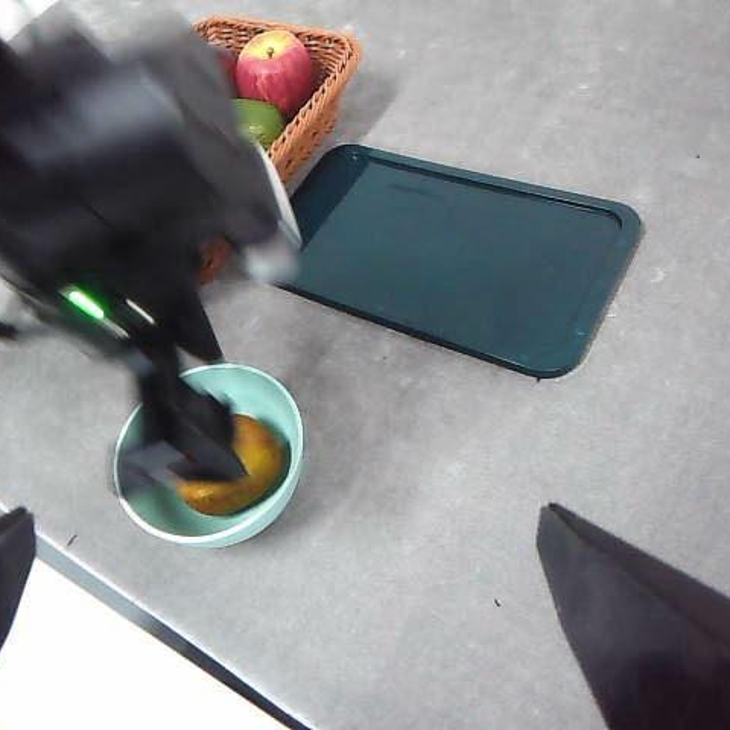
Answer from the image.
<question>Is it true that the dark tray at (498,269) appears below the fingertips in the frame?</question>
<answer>no</answer>
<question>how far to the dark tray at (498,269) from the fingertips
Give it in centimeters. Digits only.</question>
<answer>42.6</answer>
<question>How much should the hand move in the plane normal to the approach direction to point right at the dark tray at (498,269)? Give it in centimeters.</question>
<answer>right: 15.7 / down: 4.7</answer>
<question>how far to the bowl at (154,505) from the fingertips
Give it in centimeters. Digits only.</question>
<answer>31.5</answer>
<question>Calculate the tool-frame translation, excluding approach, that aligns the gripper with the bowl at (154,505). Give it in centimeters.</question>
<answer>left: 8.1 / down: 16.3</answer>
